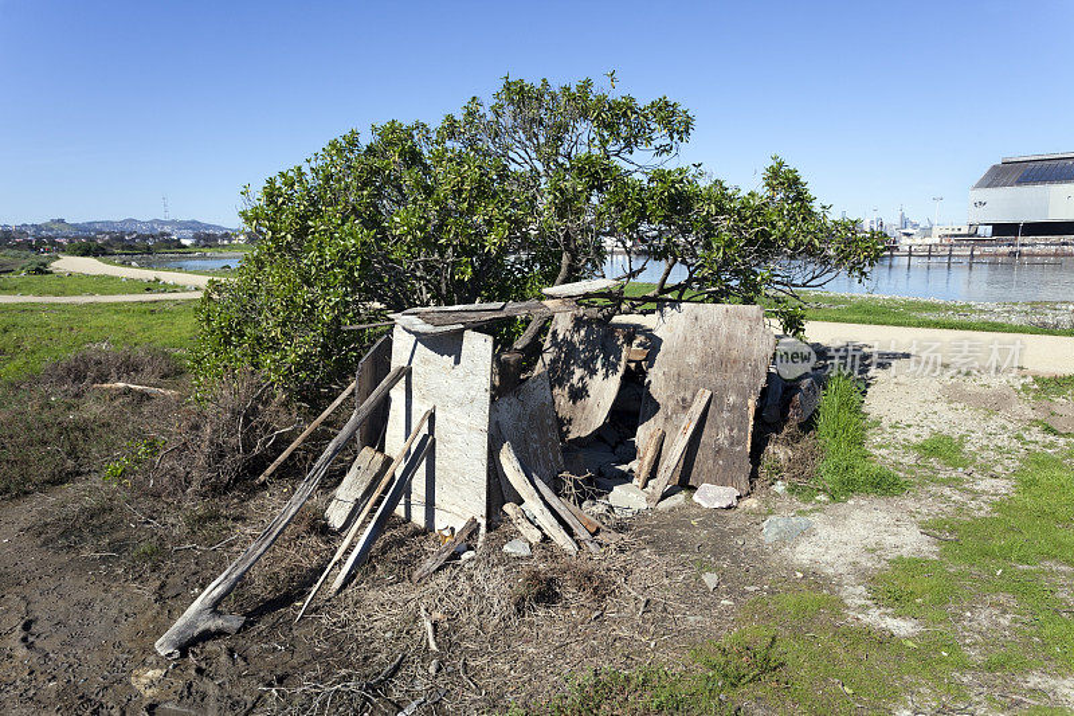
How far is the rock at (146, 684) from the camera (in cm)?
487.9
